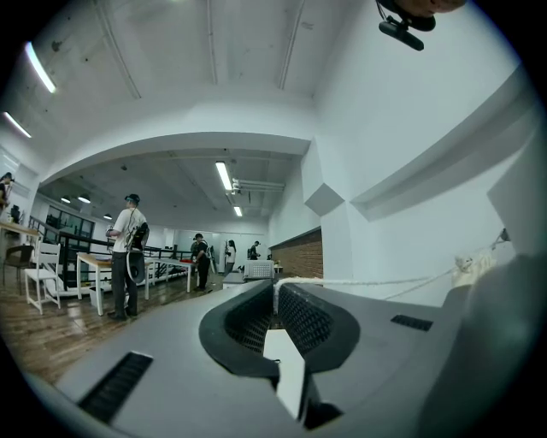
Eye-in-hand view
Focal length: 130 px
### Quick sanity check: the surface at (267, 232) more than 1000 centimeters out from the camera? Format: JSON
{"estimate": false}

### Guess how far the surface at (192, 160) is from the lens. Use cm. Format: JSON
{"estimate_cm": 330}

### Find the depth of the surface at (341, 149). Use cm. Format: JSON
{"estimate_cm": 97}

### I need the actual distance from the surface at (341, 149) to the surface at (267, 232), not the on-screen one. Use cm. Format: JSON
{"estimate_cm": 499}

### Tell which is farther away: the surface at (205, 276) or the surface at (270, 158). Format: JSON
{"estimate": "surface at (205, 276)"}

